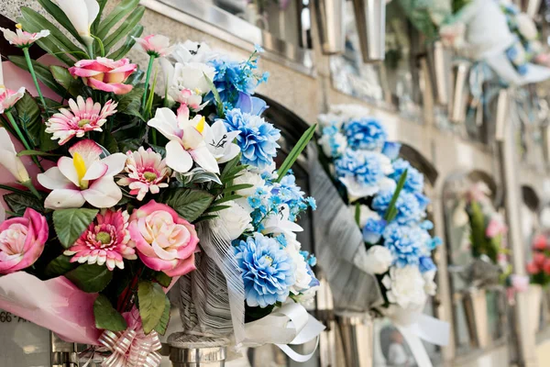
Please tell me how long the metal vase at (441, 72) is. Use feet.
0.6
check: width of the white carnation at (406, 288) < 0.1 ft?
no
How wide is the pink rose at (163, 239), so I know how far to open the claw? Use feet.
0.3
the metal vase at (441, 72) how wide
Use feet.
0.2
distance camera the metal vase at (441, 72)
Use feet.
9.8
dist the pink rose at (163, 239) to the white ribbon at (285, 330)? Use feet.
1.0
